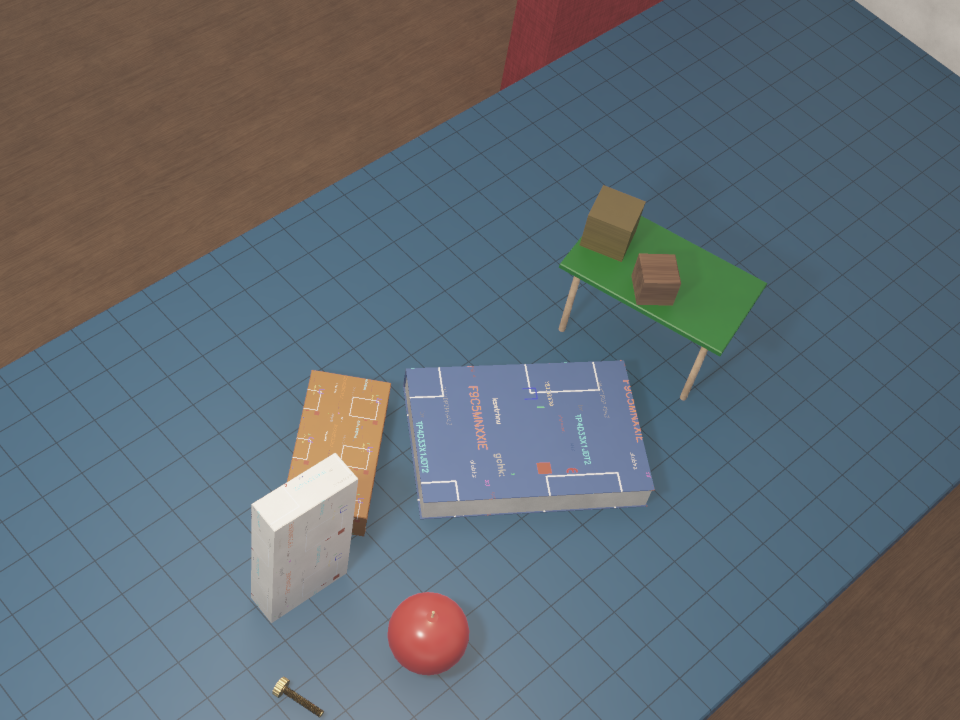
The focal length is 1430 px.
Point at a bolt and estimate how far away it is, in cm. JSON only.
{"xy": [294, 696], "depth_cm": 133.0}
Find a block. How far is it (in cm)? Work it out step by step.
Location: (656, 279)
Edge pixels: (656, 254), (656, 304)
Size in pixels = 304 - 254 = 50 px
Real size ≈ 5.3 cm
Depth = focal length × real size / size in pixels = 1430 × 5.3 / 50 = 151.6 cm
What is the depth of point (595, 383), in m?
1.558
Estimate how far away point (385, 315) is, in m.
1.618
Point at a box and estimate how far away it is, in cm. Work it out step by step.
Location: (302, 536)
Edge pixels: (251, 570), (355, 501)
Size in pixels = √((355 - 251)² + (570 - 501)²) = 125 px
Real size ≈ 12.1 cm
Depth = focal length × real size / size in pixels = 1430 × 12.1 / 125 = 138.4 cm
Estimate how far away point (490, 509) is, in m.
1.477
